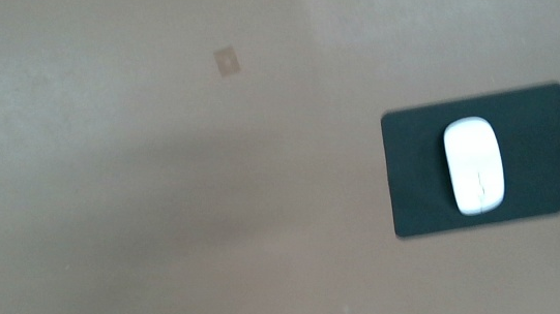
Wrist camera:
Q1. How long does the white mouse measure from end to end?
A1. 115 millimeters

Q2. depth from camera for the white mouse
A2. 455 millimeters

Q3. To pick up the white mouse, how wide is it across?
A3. 59 millimeters

